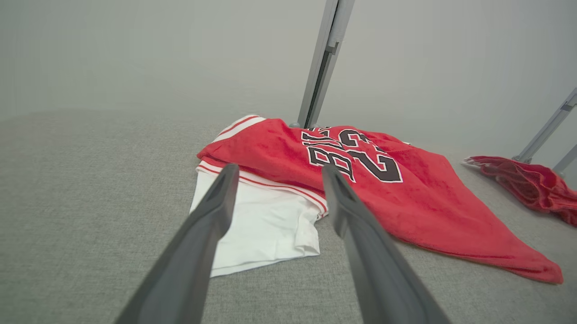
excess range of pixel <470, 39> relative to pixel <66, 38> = 13 cm
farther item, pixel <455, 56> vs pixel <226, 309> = pixel <455, 56>
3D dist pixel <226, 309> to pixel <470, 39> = 91 cm
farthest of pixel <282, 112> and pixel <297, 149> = pixel <282, 112>
